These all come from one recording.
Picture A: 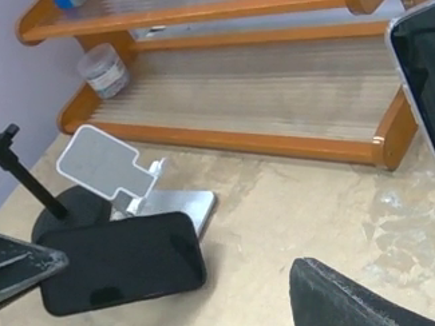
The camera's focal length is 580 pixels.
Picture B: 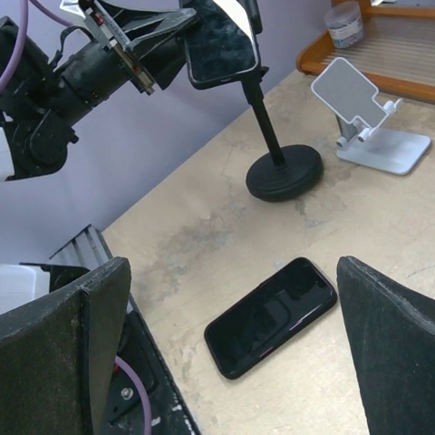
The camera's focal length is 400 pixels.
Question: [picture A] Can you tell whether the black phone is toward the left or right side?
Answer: left

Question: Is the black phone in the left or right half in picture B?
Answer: right

